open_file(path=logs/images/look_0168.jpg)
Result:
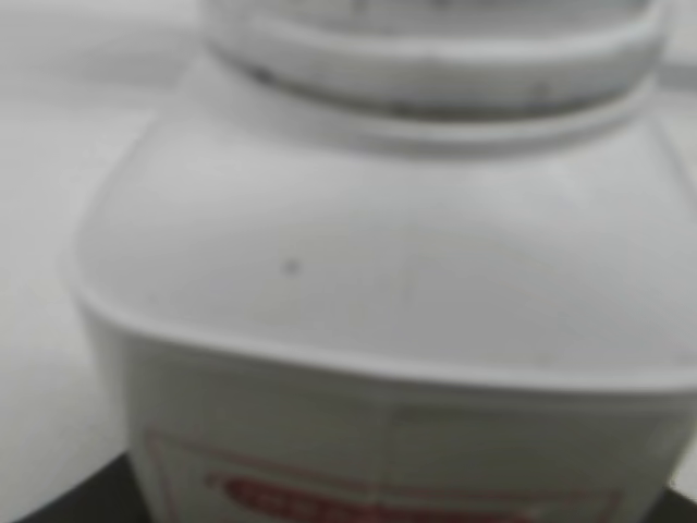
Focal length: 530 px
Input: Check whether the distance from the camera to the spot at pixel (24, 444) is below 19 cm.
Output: yes
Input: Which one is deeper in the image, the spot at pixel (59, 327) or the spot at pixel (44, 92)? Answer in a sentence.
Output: Looking at the spot at pixel (44, 92) and the spot at pixel (59, 327), the one further back is the spot at pixel (44, 92).
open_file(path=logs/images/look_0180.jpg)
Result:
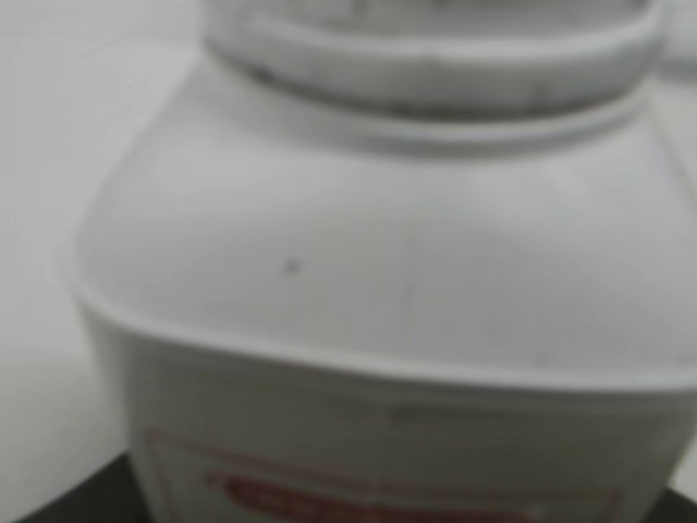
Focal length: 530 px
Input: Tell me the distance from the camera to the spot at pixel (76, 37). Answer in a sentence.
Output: The distance between the lens and the spot at pixel (76, 37) is 27.7 cm.
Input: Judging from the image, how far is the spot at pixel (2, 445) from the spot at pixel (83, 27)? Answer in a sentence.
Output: The distance of the spot at pixel (2, 445) from the spot at pixel (83, 27) is about 23.3 cm.
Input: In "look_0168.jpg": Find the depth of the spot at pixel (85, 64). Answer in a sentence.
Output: The range from the camera to the spot at pixel (85, 64) is 25.9 cm.
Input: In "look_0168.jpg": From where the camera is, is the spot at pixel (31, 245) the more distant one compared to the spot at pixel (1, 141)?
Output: no
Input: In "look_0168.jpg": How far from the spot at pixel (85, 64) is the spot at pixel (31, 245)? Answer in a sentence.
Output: The distance of the spot at pixel (31, 245) from the spot at pixel (85, 64) is about 12.3 cm.
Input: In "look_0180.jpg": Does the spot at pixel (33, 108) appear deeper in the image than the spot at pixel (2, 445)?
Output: yes
